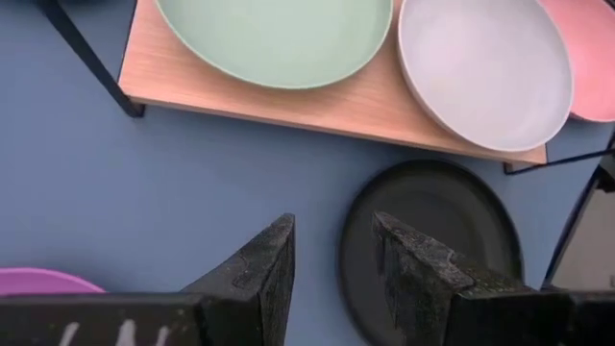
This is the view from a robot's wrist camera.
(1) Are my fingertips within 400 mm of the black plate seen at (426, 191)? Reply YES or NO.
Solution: YES
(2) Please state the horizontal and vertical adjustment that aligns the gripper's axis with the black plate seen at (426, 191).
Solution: 111 mm to the right; 71 mm down
